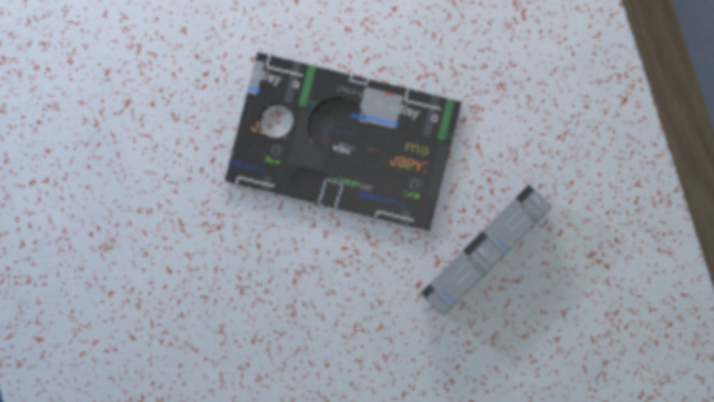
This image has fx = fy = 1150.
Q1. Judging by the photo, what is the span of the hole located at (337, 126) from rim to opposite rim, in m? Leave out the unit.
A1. 0.046

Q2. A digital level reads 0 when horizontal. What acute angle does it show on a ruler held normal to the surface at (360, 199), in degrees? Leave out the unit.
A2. 90

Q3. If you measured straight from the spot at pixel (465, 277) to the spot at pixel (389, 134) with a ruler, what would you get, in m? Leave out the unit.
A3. 0.129

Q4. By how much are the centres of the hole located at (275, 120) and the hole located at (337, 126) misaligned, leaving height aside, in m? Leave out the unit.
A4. 0.048

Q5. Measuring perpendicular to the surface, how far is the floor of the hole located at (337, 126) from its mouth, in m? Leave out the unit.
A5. 0.008

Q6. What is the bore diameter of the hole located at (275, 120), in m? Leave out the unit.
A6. 0.027

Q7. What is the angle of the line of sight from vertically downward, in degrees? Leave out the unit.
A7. 8

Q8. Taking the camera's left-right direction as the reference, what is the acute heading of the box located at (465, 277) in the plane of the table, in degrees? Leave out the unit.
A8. 45

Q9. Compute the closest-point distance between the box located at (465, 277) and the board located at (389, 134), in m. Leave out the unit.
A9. 0.030

